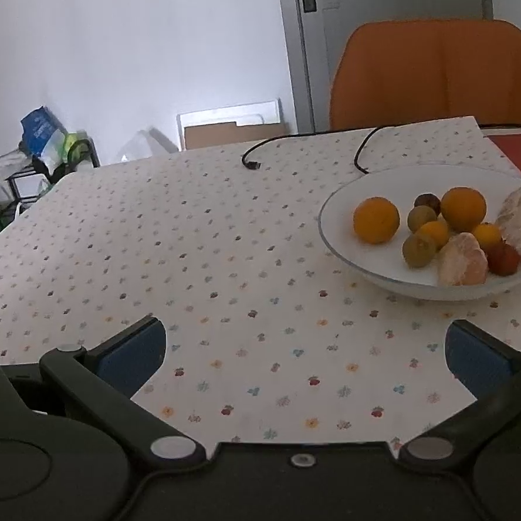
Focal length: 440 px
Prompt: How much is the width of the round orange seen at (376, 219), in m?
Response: around 0.040 meters

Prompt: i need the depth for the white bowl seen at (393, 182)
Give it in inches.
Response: around 16.9 inches

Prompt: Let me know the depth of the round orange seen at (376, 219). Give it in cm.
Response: around 36.6 centimeters

